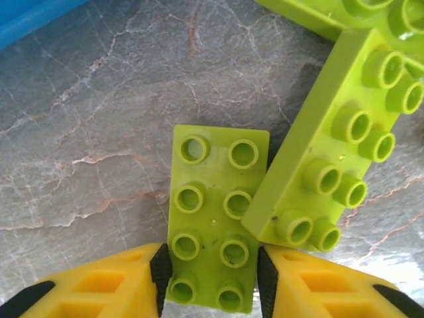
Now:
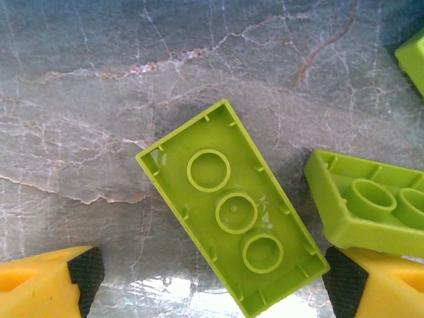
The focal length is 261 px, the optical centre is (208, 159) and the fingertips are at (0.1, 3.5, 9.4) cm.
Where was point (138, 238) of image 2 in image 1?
[119, 239]
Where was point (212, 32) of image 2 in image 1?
[102, 41]
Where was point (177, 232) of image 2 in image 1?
[148, 222]
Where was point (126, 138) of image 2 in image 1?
[74, 159]
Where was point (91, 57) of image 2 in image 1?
[21, 107]
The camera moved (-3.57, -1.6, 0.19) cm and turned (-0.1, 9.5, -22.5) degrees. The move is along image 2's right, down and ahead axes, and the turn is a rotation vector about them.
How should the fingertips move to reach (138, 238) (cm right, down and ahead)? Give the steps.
In image 1: (119, 239)
Lens distortion: small
With the camera's turn undone = (119, 239) rotated by (0.1, -9.5, 22.5) degrees = (42, 193)
Parallax in x = 42 - 138 = -96 px
Pixels from centre = 42 - 208 = -166 px
Depth = (focal length * move right - pixels from centre * move ahead) / parallax = (261 * (-3.57) - (-166) * 0.19) / (-96) = (-931.77 - (-31.54)) / (-96) = -900.23 / (-96) = 9.4 cm
Right of the camera = (x - centre x) * depth / focal length = (138 - 208) * 9.4 / 261 = -2.5 cm
Down from the camera = (y - centre y) * depth / focal length = (238 - 159) * 9.4 / 261 = 2.8 cm
From the fingertips = (right, down, depth) - fingertips = (-2.5, 2.8, 9.4) - (0.1, 3.5, 9.4) = (-2.6, -0.7, 0.0) cm
Between the fingers? maybe
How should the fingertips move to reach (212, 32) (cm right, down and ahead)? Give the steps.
In image 1: (102, 41)
Lens distortion: small
With the camera's turn undone = (102, 41) rotated by (0.1, -9.5, 22.5) degrees = (108, -10)
Parallax in x = 108 - 212 = -104 px
Pixels from centre = 108 - 208 = -100 px
Depth = (focal length * move right - pixels from centre * move ahead) / parallax = (261 * (-3.57) - (-100) * 0.19) / (-104) = (-931.77 - (-19)) / (-104) = -912.77 / (-104) = 8.8 cm
Right of the camera = (x - centre x) * depth / focal length = (212 - 208) * 8.8 / 261 = 0.1 cm
Down from the camera = (y - centre y) * depth / focal length = (32 - 159) * 8.8 / 261 = -4.3 cm
From the fingertips = (right, down, depth) - fingertips = (0.1, -4.3, 8.8) - (0.1, 3.5, 9.4) = (0.0, -7.8, -0.6) cm
Between the fingers? no
